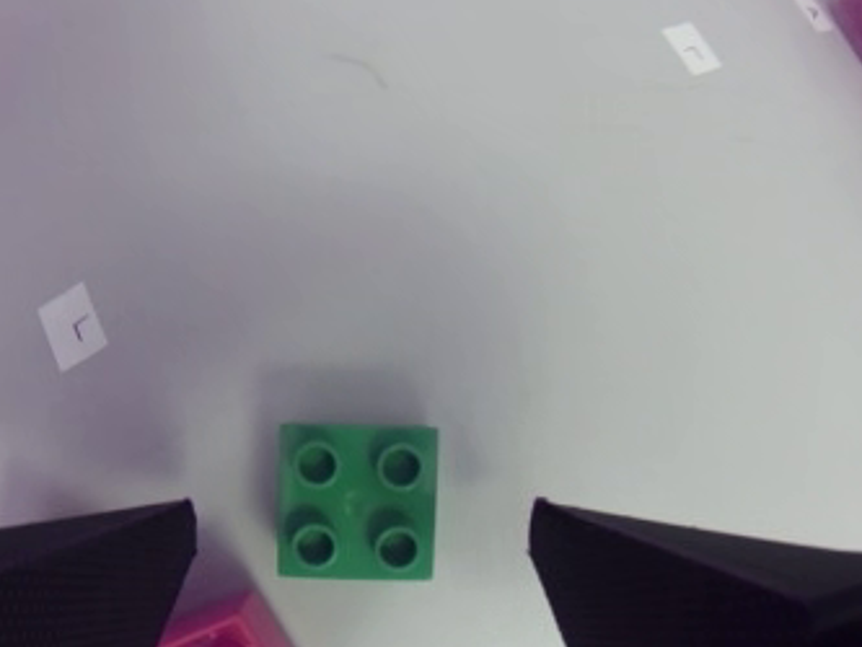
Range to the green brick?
Roughly 11.5 cm
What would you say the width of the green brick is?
Roughly 3.1 cm
